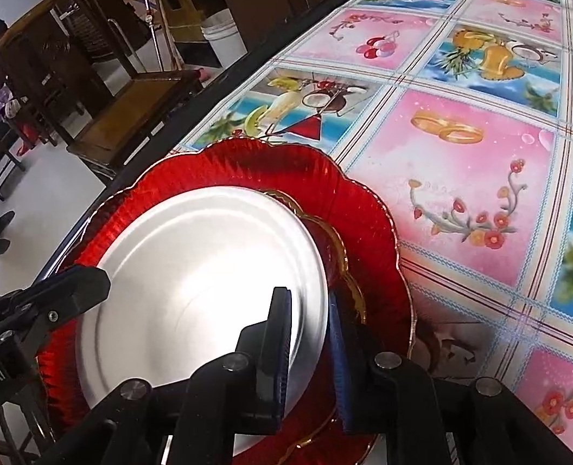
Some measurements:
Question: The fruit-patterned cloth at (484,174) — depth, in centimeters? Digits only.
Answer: 17.8

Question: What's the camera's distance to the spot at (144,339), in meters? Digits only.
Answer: 0.162

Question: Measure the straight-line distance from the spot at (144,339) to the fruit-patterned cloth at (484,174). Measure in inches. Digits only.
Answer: 8.7

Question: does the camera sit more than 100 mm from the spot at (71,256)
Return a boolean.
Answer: true

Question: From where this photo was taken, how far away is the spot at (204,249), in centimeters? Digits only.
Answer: 17.1

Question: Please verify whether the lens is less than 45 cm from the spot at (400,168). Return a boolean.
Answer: true

